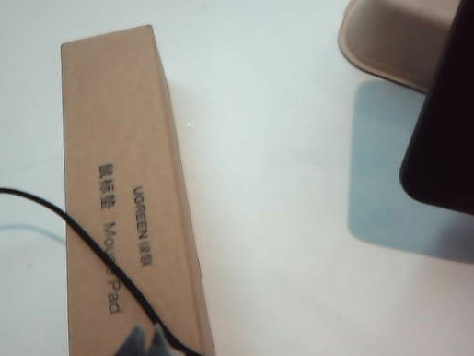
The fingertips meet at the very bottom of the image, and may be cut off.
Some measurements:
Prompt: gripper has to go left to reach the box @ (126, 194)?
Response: yep

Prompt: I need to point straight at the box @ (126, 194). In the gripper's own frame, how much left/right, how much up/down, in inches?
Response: left by 1.1 in, down by 1.8 in

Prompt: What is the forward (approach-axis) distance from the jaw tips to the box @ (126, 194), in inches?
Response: about 5.5 in

